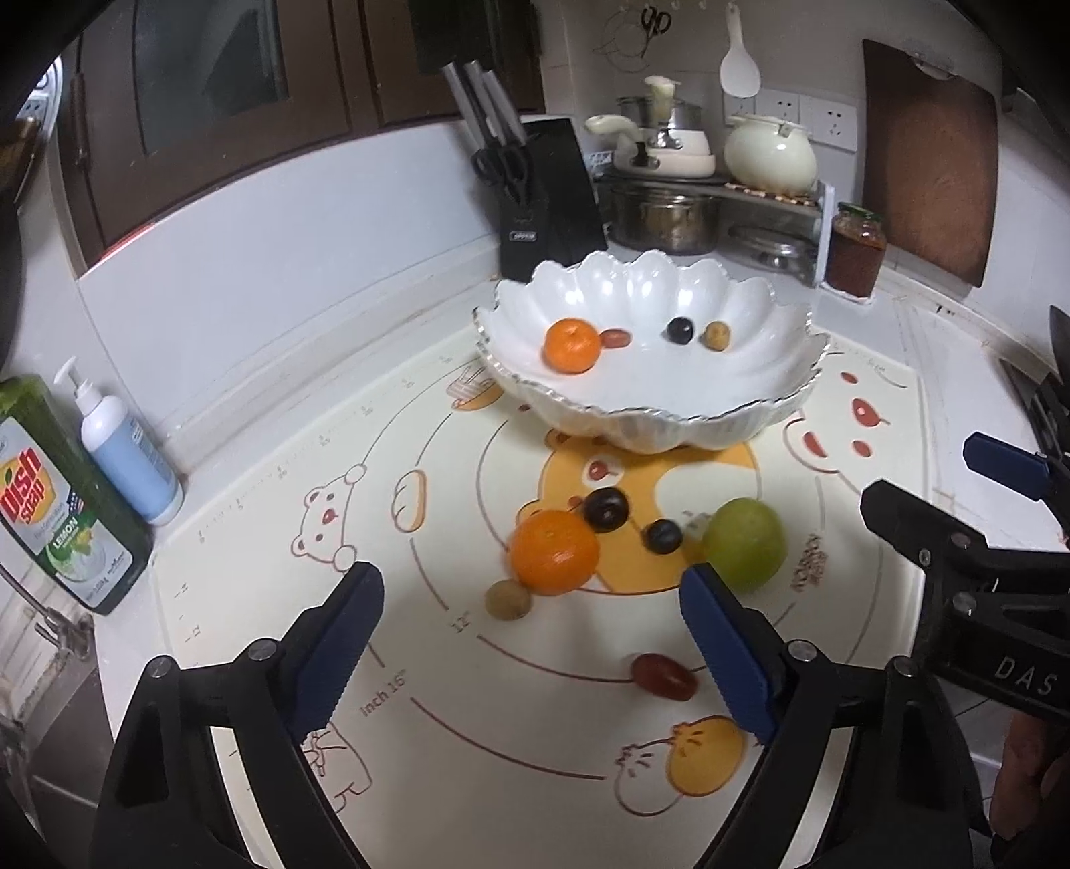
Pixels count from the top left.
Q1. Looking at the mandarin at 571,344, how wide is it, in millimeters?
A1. Around 48 millimeters.

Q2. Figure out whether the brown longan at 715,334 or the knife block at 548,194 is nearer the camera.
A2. The brown longan.

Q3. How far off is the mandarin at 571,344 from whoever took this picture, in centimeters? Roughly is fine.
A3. Around 32 centimeters.

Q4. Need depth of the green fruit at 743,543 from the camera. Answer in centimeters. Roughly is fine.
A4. Around 18 centimeters.

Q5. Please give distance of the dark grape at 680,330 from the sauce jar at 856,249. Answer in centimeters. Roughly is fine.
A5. Around 39 centimeters.

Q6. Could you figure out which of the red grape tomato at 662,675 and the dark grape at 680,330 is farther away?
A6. The dark grape.

